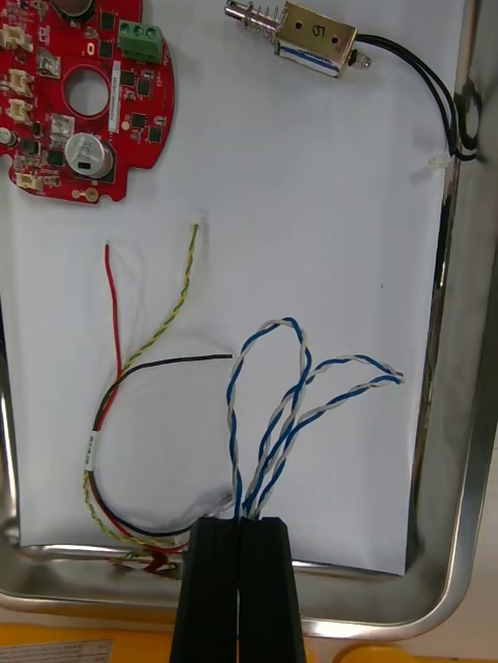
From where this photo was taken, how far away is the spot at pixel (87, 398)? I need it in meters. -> 0.212
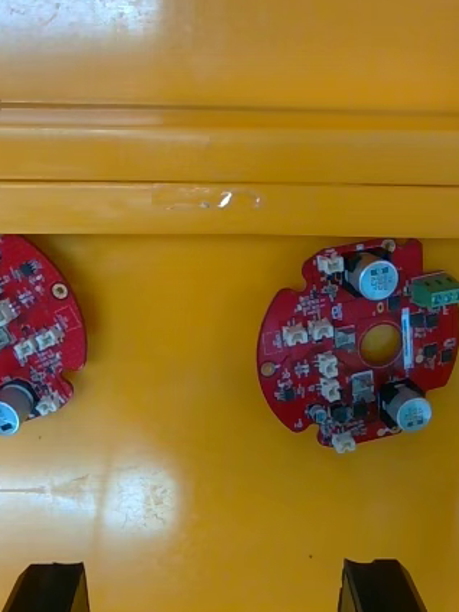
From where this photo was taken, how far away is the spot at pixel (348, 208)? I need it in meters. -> 0.165
